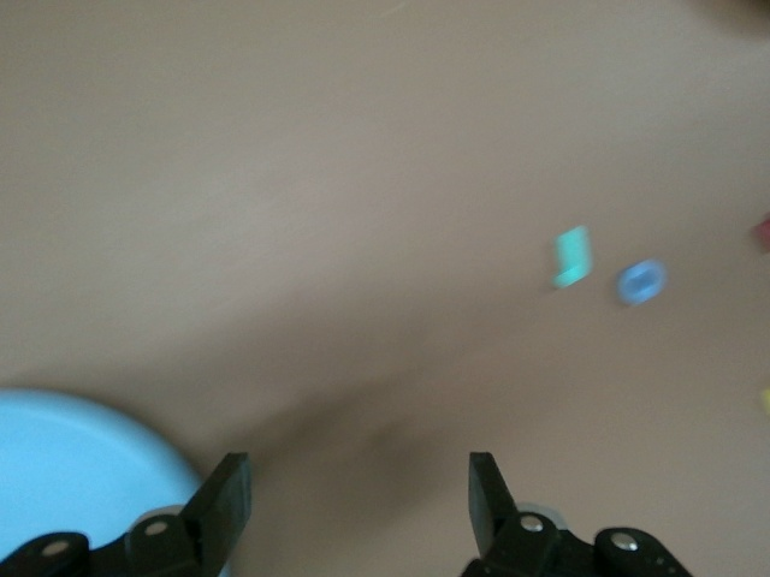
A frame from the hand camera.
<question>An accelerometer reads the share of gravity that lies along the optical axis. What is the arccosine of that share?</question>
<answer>12°</answer>
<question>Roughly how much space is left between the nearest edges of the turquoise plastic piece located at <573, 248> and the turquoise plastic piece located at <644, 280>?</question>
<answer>2.1 cm</answer>
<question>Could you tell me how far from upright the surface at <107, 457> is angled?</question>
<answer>71°</answer>
